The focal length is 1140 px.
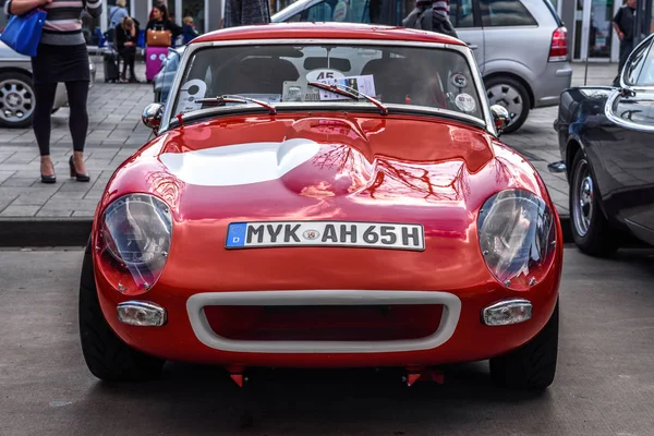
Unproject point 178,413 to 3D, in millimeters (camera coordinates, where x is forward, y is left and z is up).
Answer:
(3906, 511, -672)

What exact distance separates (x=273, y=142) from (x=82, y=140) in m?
4.75

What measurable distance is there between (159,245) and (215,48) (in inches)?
66.5

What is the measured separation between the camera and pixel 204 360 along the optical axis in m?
3.61

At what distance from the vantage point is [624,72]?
6.83 meters

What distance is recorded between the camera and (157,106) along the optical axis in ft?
17.7

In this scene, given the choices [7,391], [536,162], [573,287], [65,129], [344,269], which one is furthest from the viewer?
[65,129]

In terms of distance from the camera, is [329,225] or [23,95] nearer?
[329,225]

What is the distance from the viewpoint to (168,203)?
3.79 m

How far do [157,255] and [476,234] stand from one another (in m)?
1.03

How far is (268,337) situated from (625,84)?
3.78 metres

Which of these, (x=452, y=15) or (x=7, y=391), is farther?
(x=452, y=15)

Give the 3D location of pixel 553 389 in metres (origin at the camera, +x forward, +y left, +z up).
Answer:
(4.20, -0.83, -0.63)

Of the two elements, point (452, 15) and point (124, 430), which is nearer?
point (124, 430)

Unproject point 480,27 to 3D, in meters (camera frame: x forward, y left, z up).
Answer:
(13.55, -1.82, 2.27)

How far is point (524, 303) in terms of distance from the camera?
12.0ft

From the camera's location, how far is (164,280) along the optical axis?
3572mm

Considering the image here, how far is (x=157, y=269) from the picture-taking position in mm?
3625

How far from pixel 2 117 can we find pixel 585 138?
821 centimetres

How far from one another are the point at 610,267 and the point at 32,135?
752 cm

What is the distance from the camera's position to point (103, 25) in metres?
33.2

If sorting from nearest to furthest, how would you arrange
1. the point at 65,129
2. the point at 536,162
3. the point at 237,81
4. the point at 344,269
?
the point at 344,269 < the point at 237,81 < the point at 536,162 < the point at 65,129

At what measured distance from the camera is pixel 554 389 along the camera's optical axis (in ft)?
13.8
